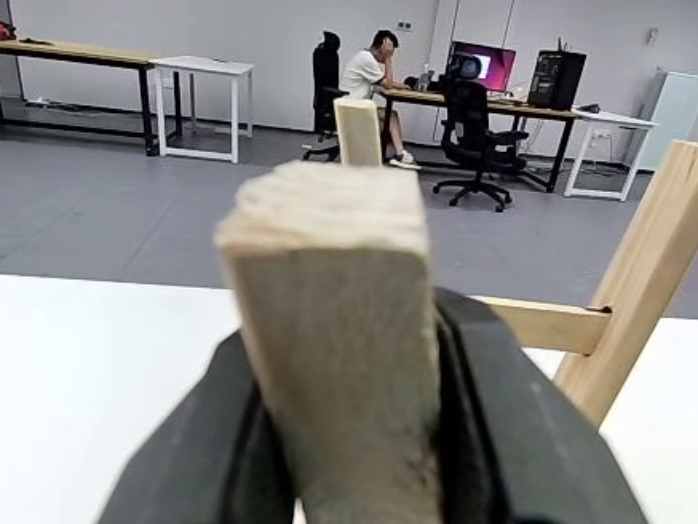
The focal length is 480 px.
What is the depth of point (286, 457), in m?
0.070
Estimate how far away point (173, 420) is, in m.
0.061
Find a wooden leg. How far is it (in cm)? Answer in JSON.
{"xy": [690, 189], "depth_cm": 20.0}
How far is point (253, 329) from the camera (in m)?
0.062
